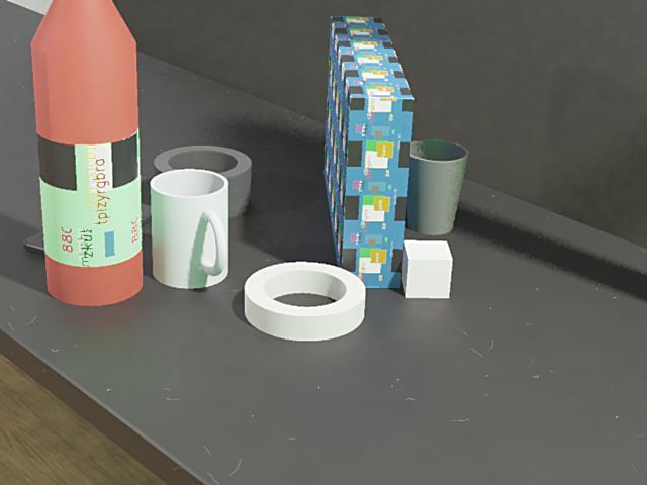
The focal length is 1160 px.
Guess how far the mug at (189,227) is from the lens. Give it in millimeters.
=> 1076 millimetres.
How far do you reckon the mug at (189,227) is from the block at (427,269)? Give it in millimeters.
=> 225 millimetres.
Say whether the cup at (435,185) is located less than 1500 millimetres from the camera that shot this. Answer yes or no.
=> Yes.
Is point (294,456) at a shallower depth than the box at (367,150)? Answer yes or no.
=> Yes.
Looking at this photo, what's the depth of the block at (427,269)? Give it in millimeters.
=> 1090 millimetres.
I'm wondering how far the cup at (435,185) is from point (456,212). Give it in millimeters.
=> 100 millimetres.
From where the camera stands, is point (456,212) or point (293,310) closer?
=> Point (293,310).
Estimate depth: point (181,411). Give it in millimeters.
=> 908 millimetres.
